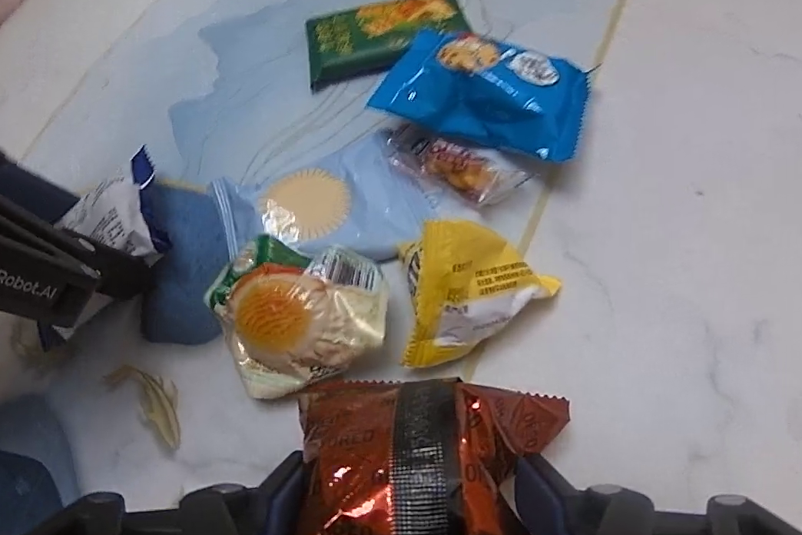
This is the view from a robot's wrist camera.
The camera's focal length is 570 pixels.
**Question:** Name the smaller of the two real objects: the blue cookie packet near (x=492, y=93) or the yellow disc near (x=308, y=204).
**Answer:** the yellow disc

**Question:** I'm trying to figure out the layout here. Is the blue cookie packet near (x=492, y=93) on the left or the right of the green packet near (x=368, y=38) in the photo?
**Answer:** right

**Question:** The blue cookie packet near (x=492, y=93) stays where it is. Does the yellow disc need to be moved left or right to reach it?
**Answer:** right

